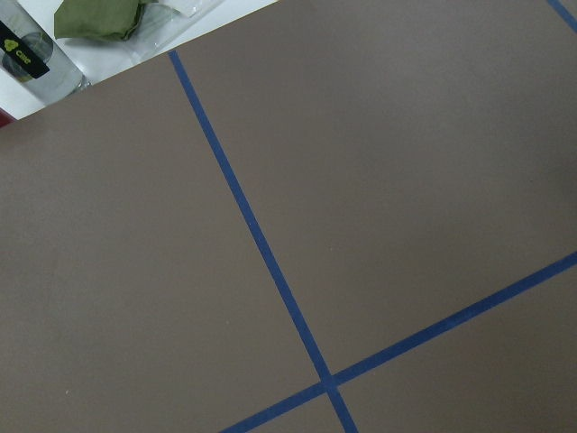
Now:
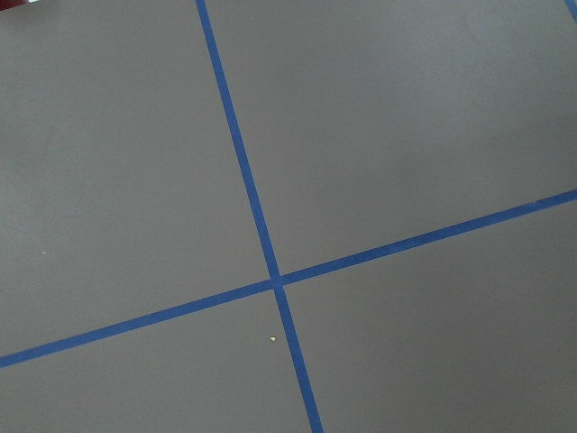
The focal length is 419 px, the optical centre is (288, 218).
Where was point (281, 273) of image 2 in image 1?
[332, 373]
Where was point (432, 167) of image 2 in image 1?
[471, 224]
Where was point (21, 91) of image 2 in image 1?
[17, 216]
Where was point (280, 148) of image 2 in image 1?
[304, 231]
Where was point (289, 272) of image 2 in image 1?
[341, 370]
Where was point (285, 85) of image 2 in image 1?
[295, 162]
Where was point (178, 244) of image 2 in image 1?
[212, 359]
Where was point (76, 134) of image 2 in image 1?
[82, 253]
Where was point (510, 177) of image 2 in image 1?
[558, 220]
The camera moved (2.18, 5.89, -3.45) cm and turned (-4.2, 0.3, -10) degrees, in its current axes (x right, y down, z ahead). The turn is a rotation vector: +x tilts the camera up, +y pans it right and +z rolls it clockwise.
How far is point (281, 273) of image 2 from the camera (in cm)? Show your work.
Match in image 1: (332, 373)
Lens distortion: small
Corrected for the turn = (332, 373) rotated by (4.2, -0.3, 10) degrees = (304, 344)
Shift in y = 344 - 273 = 71 px
Pixels from centre = 344 - 218 = 126 px
Depth = (focal length × move down - pixels from centre × move ahead) / shift = (419 × 5.89 - 126 × (-3.45)) / 71 = (2467.91 - (-434.7)) / 71 = 2902.61 / 71 = 40.9 cm
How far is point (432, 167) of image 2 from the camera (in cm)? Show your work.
Match in image 1: (471, 224)
Lens distortion: small
Corrected for the turn = (471, 224) rotated by (4.2, -0.3, 10) degrees = (467, 225)
Shift in y = 225 - 167 = 58 px
Pixels from centre = 225 - 218 = 7 px
Depth = (focal length × move down - pixels from centre × move ahead) / shift = (419 × 5.89 - 7 × (-3.45)) / 58 = (2467.91 - (-24.15)) / 58 = 2492.06 / 58 = 43.0 cm
